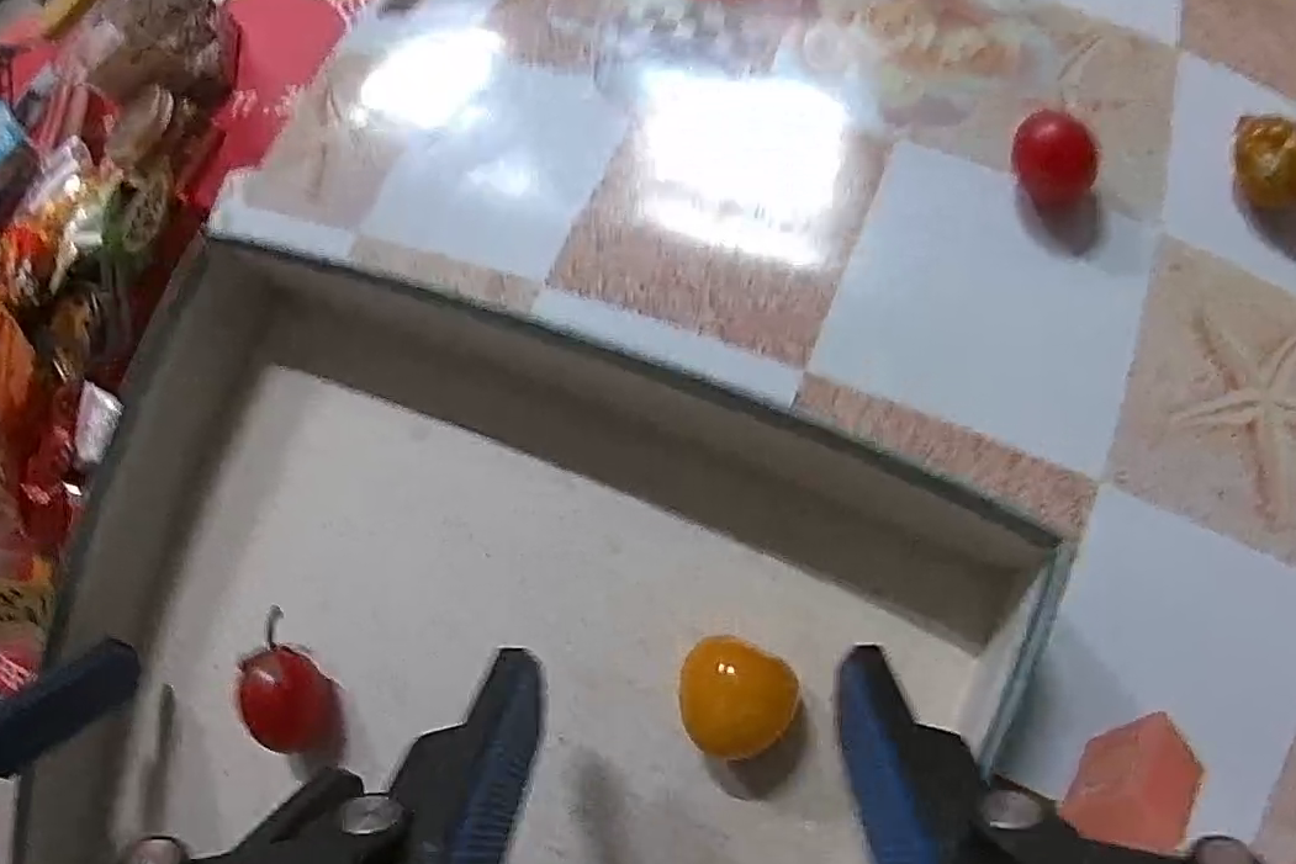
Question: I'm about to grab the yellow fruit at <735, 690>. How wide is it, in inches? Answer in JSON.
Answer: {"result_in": 0.9}

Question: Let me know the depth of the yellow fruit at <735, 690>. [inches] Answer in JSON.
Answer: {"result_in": 5.0}

